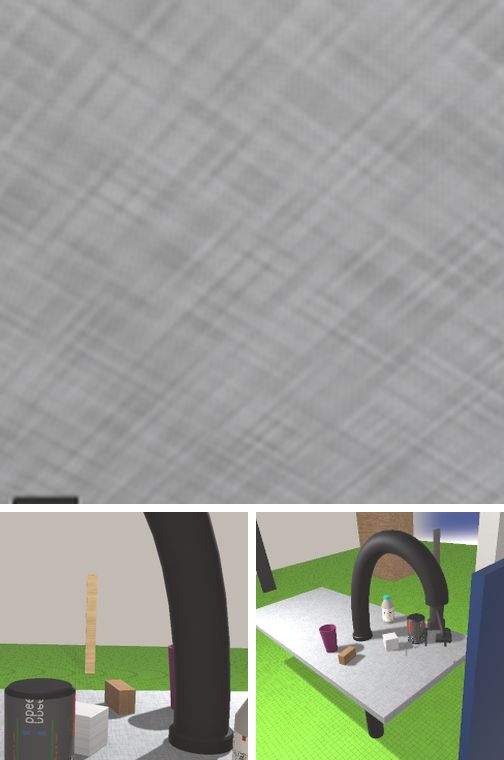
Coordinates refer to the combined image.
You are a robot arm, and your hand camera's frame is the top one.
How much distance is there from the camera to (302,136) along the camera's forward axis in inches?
6.97

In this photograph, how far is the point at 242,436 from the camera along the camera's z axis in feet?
0.713

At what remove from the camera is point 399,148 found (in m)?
0.180

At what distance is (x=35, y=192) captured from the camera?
18.0cm
